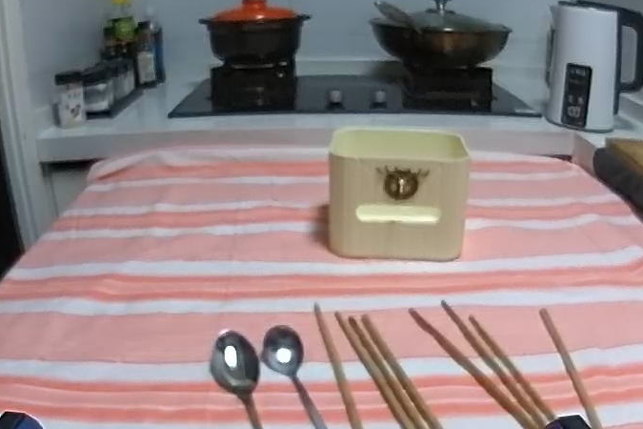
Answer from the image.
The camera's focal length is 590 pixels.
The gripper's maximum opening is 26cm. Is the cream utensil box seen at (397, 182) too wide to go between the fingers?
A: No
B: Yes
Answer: A
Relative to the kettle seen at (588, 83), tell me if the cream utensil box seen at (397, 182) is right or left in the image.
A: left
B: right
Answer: A
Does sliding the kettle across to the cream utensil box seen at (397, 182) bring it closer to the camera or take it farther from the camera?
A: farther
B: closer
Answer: B
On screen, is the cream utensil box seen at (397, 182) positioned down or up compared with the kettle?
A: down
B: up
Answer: A
